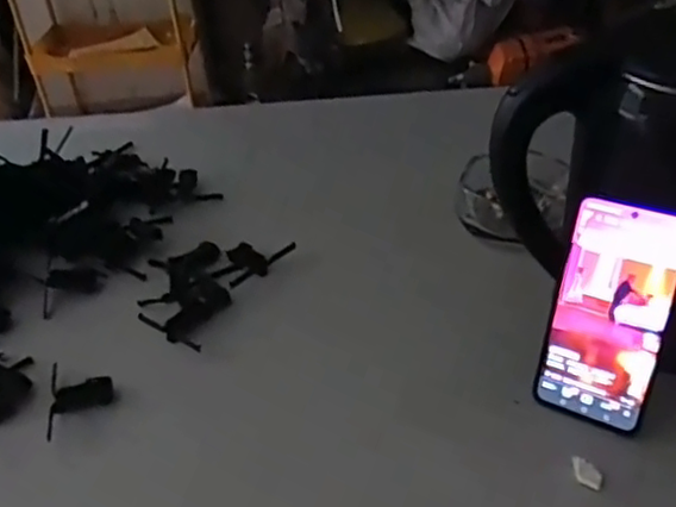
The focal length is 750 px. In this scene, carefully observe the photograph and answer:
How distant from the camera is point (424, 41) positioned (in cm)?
210.9

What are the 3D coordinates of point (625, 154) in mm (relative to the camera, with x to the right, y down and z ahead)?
(202, -70, 532)

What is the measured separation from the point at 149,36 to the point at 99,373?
1664mm

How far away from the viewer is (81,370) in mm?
621

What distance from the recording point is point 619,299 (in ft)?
1.711

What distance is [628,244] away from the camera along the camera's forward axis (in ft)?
1.679

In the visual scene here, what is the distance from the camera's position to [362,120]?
3.676ft

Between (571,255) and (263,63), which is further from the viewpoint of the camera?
(263,63)

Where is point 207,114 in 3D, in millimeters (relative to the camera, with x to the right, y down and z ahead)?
(-190, -202, 1085)

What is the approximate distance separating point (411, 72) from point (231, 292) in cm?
163.1

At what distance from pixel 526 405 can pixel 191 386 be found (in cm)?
27.0

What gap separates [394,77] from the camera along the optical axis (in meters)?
2.195

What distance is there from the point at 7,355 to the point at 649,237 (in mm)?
535

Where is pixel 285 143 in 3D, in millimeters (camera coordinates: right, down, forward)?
(-80, -166, 1125)

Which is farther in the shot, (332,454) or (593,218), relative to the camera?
(332,454)

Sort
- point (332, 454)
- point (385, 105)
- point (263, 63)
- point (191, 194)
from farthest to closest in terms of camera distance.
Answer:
point (263, 63) → point (385, 105) → point (191, 194) → point (332, 454)

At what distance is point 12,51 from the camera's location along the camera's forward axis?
2.041 metres

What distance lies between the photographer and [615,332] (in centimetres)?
52.6

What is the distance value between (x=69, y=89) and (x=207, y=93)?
384 millimetres

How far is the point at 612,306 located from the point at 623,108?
137 mm

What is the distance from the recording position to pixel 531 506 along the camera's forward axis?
0.501m

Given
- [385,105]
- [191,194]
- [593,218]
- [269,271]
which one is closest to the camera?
[593,218]

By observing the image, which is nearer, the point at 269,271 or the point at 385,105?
the point at 269,271
